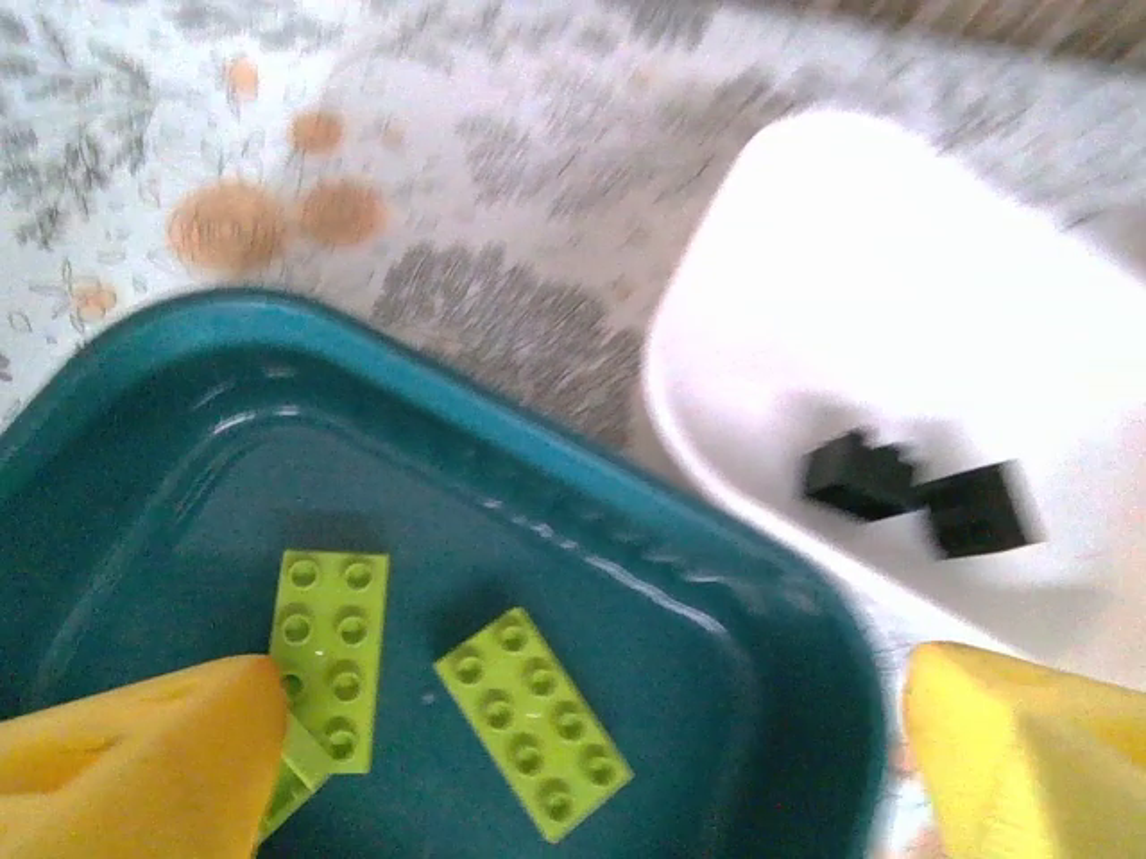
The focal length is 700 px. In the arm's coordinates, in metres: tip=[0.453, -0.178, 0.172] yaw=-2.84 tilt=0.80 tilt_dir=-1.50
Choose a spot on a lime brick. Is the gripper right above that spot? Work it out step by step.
Lime brick: pixel (305, 768)
Spot straight below the gripper: (492, 675)
Error right in the image ≈ -0.052 m
Error up in the image ≈ -0.025 m
Image right, in the arm's axes = (cos(yaw), sin(yaw)) = (cos(-2.84), sin(-2.84)) = (-0.955, -0.297)
Image up, in the arm's axes = (-sin(yaw), cos(yaw)) = (0.297, -0.955)
Move = error right * image right + error up * image up = -0.052 * (-0.955, -0.297) + (-0.025) * (0.297, -0.955) = (0.042, 0.039) m
New position = tip + move = (0.453, -0.178) + (0.042, 0.039) = (0.495, -0.139) m
Length of the move = sqrt(0.042^2 + 0.039^2) = 0.057 m
Lined up (within 0.02 m)? 0.057 >= 0.02, so no
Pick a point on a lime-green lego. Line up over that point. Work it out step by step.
Lime-green lego: pixel (507, 680)
Spot straight below the gripper: (492, 675)
Error right in the image ≈ 0.005 m
Error up in the image ≈ -0.003 m
Image right, in the arm's axes = (cos(yaw), sin(yaw)) = (cos(-2.84), sin(-2.84)) = (-0.955, -0.297)
Image up, in the arm's axes = (-sin(yaw), cos(yaw)) = (0.297, -0.955)
Move = error right * image right + error up * image up = 0.005 * (-0.955, -0.297) + (-0.003) * (0.297, -0.955) = (-0.006, 0.001) m
New position = tip + move = (0.453, -0.178) + (-0.006, 0.001) = (0.447, -0.177) m
Length of the move = sqrt((-0.006)^2 + 0.001^2) = 0.006 m
Lined up to begin with (within 0.02 m)? 0.006 < 0.02, so yes
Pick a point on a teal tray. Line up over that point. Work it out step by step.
Teal tray: pixel (237, 428)
Spot straight below the gripper: (492, 675)
Error right in the image ≈ -0.086 m
Error up in the image ≈ 0.079 m
Image right, in the arm's axes = (cos(yaw), sin(yaw)) = (cos(-2.84), sin(-2.84)) = (-0.955, -0.297)
Image up, in the arm's axes = (-sin(yaw), cos(yaw)) = (0.297, -0.955)
Move = error right * image right + error up * image up = -0.086 * (-0.955, -0.297) + 0.079 * (0.297, -0.955) = (0.106, -0.050) m
New position = tip + move = (0.453, -0.178) + (0.106, -0.050) = (0.559, -0.228) m
Length of the move = sqrt(0.106^2 + (-0.050)^2) = 0.117 m
Lined up to begin with (within 0.02 m)? 0.117 >= 0.02, so no
